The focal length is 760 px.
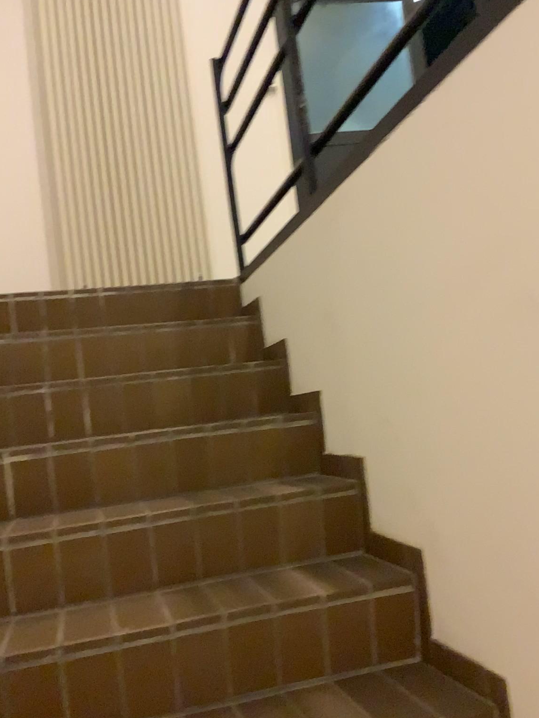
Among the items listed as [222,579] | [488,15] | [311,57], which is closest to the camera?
[488,15]

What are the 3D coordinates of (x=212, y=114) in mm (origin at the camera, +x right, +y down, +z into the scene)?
(-312, -1334, 4153)

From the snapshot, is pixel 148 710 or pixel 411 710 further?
pixel 148 710

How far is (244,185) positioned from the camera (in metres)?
4.02

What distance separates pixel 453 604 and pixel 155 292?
180 cm

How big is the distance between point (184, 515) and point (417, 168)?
95 centimetres

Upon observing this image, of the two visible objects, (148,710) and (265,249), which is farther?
(265,249)

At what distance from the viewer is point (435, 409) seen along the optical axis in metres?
1.51

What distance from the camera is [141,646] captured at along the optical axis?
1.46 meters

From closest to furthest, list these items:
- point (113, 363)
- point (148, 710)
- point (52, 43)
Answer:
point (148, 710) < point (113, 363) < point (52, 43)

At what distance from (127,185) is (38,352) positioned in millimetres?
1780

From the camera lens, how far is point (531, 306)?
1157mm

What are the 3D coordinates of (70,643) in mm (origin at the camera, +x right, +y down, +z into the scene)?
(-380, 543, 1454)

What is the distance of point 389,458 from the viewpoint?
5.74 ft

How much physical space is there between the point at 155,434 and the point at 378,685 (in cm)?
92

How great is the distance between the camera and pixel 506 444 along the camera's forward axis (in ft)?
4.14

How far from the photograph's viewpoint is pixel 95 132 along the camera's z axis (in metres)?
4.10

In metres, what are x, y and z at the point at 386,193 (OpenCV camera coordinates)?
(0.25, -0.36, 1.64)

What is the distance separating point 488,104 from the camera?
1233 mm

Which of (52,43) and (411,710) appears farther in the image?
(52,43)

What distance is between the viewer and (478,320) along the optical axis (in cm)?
132

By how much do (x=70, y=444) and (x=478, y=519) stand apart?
1170 millimetres

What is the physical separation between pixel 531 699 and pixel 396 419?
64 centimetres
